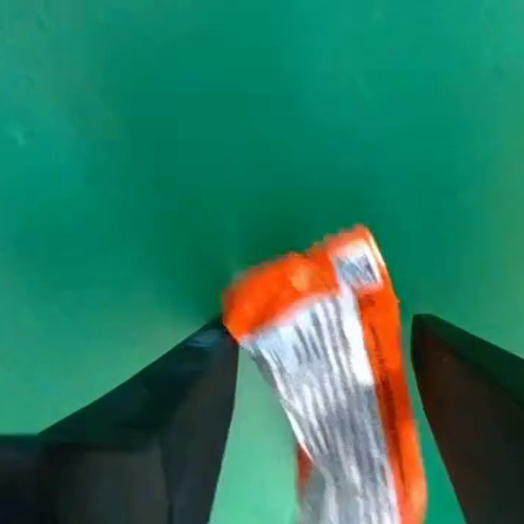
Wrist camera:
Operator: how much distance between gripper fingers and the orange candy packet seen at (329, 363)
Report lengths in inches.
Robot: 0.7
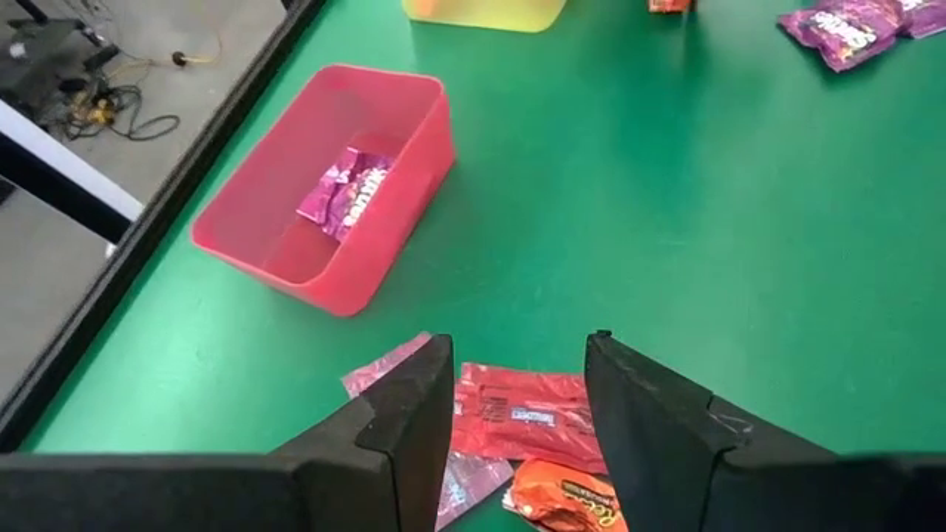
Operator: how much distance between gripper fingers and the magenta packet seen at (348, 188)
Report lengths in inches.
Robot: 12.4
